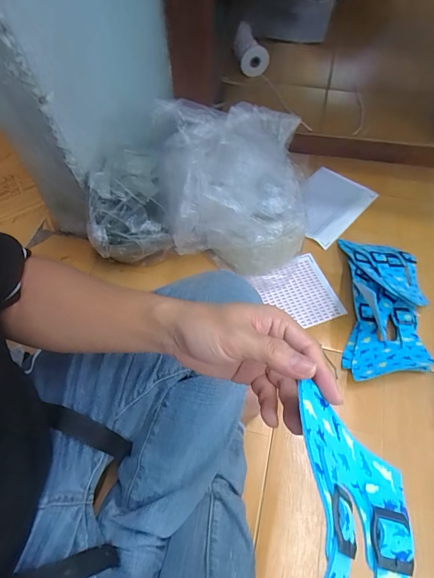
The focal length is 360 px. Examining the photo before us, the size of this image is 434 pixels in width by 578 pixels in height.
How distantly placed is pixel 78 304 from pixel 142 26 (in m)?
0.450

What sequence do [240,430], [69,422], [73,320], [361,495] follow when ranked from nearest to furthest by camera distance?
[361,495]
[73,320]
[69,422]
[240,430]

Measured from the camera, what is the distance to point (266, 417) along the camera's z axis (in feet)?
0.850

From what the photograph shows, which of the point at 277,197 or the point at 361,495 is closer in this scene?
the point at 361,495

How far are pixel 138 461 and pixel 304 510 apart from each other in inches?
9.66

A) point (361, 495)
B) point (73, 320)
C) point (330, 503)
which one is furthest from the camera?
point (73, 320)

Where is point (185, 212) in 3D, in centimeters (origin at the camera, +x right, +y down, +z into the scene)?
(-5.2, -12.5, 59.0)

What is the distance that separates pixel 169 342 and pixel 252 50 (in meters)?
1.066

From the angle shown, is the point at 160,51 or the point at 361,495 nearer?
the point at 361,495

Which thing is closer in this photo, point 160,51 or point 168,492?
point 168,492

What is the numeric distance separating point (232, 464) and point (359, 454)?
0.259 metres

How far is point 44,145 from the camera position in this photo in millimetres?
563

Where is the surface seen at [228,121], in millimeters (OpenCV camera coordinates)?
(17, -260, 560)

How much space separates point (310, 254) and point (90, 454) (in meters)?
0.520

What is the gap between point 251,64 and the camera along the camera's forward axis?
1.088 m

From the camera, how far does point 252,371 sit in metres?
0.294

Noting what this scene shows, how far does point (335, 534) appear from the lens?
0.614ft

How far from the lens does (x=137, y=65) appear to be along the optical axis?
56.9cm

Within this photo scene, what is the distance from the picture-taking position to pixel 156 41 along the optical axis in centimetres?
55.3

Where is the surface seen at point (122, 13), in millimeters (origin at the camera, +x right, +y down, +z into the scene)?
(-133, -389, 509)

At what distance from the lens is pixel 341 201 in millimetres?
812

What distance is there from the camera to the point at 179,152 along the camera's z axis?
593 millimetres

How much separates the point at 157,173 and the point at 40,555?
54.5 cm
